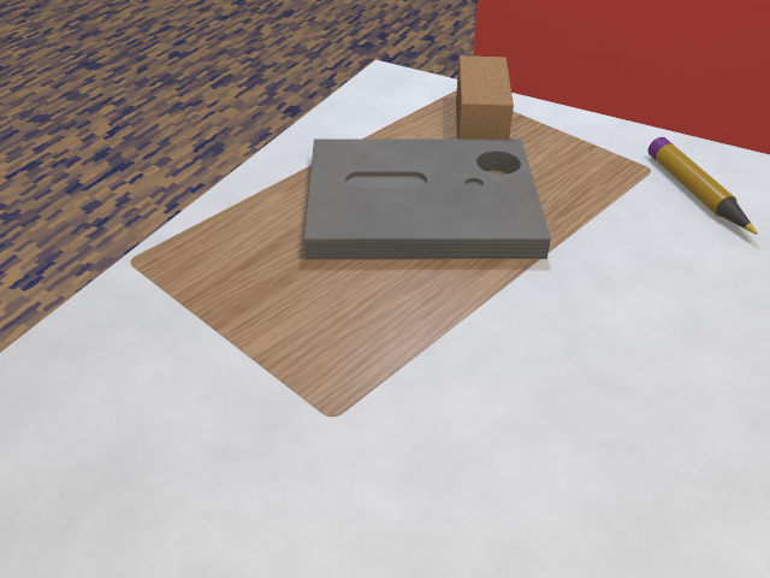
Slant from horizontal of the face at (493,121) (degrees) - 90 degrees
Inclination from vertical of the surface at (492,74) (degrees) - 90 degrees
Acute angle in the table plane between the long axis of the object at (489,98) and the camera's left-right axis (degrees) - 87 degrees
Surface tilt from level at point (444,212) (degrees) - 0 degrees
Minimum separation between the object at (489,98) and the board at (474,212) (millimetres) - 8 mm
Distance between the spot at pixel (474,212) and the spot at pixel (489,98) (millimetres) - 127 mm
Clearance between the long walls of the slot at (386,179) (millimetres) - 23 mm
